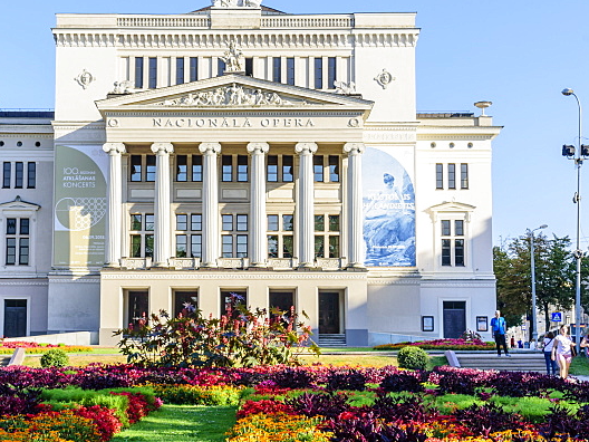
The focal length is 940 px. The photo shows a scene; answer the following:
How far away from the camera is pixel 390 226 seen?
6517 cm

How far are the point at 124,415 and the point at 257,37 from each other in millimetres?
53213

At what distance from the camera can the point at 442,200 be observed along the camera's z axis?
230ft

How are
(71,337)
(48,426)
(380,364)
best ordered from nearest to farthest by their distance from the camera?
1. (48,426)
2. (380,364)
3. (71,337)

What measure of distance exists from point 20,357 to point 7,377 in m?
17.8

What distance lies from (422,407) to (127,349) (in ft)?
51.9

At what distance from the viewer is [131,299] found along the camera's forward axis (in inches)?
2501

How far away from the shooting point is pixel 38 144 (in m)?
69.2

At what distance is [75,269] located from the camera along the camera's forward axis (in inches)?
2525

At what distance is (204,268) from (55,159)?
14.4m

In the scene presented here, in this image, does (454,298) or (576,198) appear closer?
(576,198)

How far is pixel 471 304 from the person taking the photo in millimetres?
68355

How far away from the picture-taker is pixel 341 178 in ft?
216

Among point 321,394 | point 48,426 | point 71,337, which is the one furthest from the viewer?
point 71,337

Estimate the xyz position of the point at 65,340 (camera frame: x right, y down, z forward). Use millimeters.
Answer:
(-14807, 7749, 59553)

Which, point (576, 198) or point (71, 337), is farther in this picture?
point (71, 337)

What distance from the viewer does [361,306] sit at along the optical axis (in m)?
61.5

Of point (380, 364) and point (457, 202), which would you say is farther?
point (457, 202)

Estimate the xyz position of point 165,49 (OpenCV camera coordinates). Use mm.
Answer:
(-9505, -12632, 68743)

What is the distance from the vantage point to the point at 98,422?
51.1 feet

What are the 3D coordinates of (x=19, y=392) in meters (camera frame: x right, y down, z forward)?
(-5.80, 3.62, 19.37)

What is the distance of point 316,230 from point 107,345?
1671 cm

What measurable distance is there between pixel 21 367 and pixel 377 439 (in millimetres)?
26430
